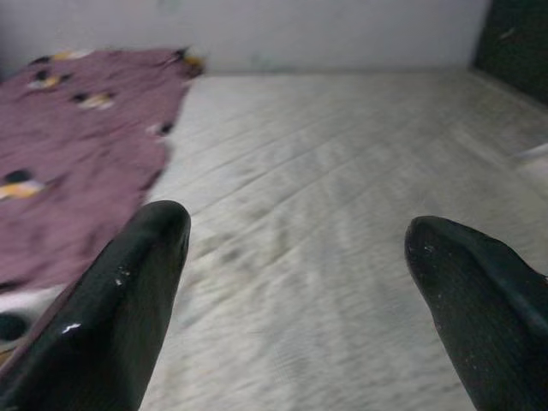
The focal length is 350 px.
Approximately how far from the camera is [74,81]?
1.14 metres

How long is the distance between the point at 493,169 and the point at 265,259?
1.900 ft

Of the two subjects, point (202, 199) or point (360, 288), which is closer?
point (360, 288)

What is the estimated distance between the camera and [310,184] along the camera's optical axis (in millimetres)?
728

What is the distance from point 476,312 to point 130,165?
2.600 ft

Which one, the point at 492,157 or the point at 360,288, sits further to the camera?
the point at 492,157

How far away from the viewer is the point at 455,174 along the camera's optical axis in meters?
0.77

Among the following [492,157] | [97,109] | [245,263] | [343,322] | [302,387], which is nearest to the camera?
[302,387]

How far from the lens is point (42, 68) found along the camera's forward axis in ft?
3.92

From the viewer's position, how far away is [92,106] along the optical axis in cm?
101.8

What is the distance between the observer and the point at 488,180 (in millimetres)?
748

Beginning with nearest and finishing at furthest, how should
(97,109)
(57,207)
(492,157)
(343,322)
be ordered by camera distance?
1. (343,322)
2. (57,207)
3. (492,157)
4. (97,109)

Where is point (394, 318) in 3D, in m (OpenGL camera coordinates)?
(0.161, -0.153, -0.465)

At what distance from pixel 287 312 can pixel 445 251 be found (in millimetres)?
416

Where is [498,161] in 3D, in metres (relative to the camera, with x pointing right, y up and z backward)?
(0.527, 0.103, -0.810)

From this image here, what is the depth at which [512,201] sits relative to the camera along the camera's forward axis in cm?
68.6

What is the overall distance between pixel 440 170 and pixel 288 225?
1.291ft

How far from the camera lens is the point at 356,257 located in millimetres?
559

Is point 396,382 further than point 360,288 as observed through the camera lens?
No

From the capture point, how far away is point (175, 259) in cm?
9.0

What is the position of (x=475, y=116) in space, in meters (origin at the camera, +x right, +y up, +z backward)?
(0.586, 0.257, -1.006)

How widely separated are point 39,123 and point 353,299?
0.93 metres

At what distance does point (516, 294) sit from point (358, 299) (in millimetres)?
451
